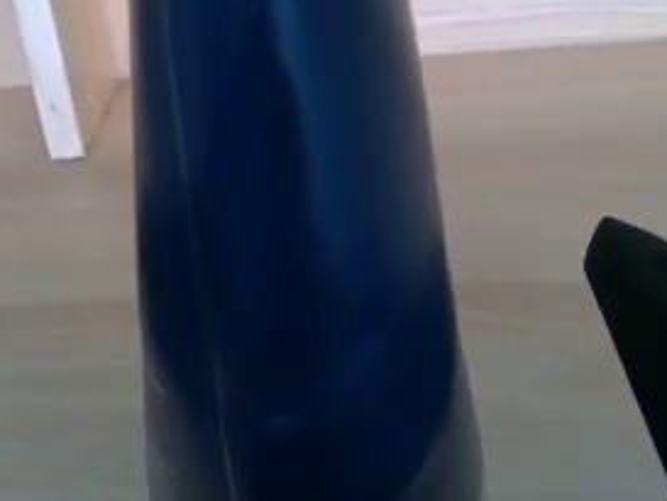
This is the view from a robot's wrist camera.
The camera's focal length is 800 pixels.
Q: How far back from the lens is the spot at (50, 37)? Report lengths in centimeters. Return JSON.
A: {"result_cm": 38.9}
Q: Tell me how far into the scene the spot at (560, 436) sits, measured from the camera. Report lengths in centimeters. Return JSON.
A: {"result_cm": 25.0}
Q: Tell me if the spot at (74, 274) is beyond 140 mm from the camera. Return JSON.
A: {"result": true}
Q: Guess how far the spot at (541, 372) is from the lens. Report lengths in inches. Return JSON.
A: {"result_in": 10.8}
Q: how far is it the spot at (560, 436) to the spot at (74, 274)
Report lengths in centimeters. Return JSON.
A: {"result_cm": 19.9}
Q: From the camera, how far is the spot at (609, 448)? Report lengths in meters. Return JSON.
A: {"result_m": 0.246}
